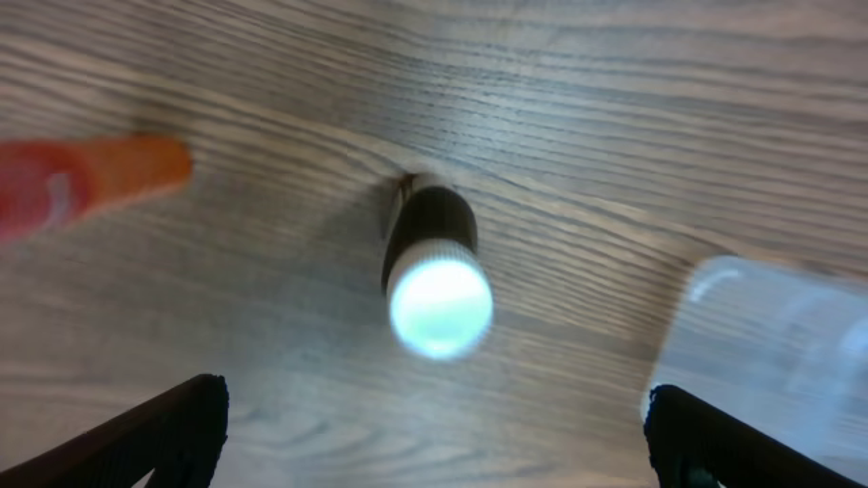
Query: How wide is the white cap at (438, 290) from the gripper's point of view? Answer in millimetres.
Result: 28
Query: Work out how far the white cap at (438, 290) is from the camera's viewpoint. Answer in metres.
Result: 0.119
